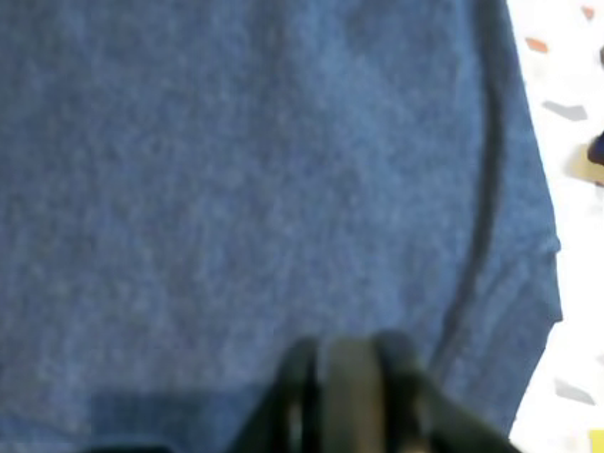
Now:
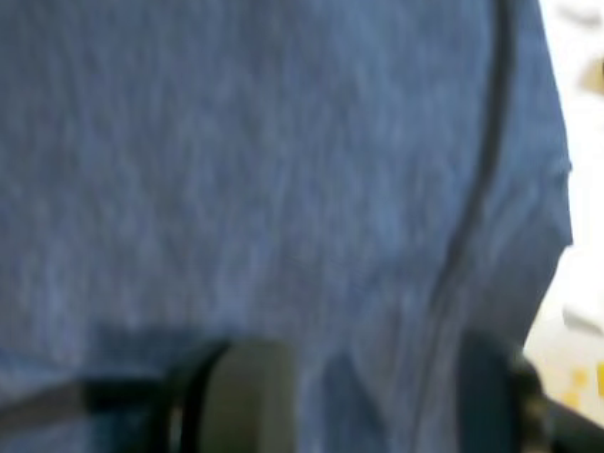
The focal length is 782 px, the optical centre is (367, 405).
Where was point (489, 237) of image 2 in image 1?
[482, 311]
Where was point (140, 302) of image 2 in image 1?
[151, 374]
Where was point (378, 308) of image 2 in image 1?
hidden
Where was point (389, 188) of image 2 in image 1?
[387, 267]
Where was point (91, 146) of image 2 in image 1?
[110, 230]
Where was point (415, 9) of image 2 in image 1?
[410, 103]
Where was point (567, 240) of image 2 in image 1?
[557, 314]
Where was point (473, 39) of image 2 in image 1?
[465, 129]
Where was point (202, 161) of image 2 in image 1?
[213, 243]
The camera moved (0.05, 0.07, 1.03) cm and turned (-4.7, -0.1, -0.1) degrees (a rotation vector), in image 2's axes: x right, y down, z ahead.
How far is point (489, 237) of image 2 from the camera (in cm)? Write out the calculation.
Same point in image 1: (482, 311)
Lens distortion: small
Without the rotation = (482, 311) rotated by (4.7, 0.1, 0.1) degrees = (485, 245)
Disparity in y = 245 - 237 = 8 px, too small to triangulate
Depth by eye ≈ 24.2 cm
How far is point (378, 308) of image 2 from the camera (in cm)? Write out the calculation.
Same point in image 1: hidden, so can't triangulate
Depth by eye ≈ 22.4 cm
